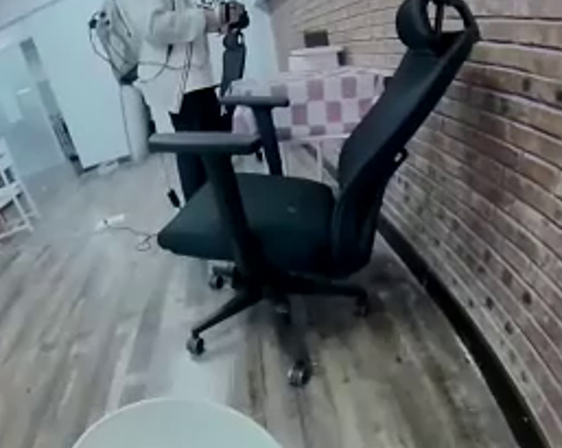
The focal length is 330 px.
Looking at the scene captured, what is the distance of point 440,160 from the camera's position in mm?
1185

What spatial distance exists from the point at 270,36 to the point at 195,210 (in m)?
3.26

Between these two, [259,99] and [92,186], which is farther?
[92,186]

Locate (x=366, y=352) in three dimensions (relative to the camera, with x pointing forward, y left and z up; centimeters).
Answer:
(106.7, -30.0, -41.1)

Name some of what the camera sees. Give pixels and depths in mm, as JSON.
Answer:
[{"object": "black office chair", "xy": [300, 215], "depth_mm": 1015}]

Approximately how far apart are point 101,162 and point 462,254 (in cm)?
420.0

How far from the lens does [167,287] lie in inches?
58.60

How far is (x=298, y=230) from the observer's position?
0.94m

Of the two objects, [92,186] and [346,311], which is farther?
[92,186]

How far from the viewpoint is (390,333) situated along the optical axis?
114.2 cm

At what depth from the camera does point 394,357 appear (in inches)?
41.14

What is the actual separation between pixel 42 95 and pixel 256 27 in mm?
2884

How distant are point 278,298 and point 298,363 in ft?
0.72

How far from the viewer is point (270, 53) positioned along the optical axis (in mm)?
3691

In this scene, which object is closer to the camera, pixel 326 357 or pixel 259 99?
pixel 326 357

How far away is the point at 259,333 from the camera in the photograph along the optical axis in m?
1.18

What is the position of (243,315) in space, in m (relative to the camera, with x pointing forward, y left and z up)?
(1.273, 0.138, -0.359)

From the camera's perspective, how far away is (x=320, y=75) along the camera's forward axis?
1435mm
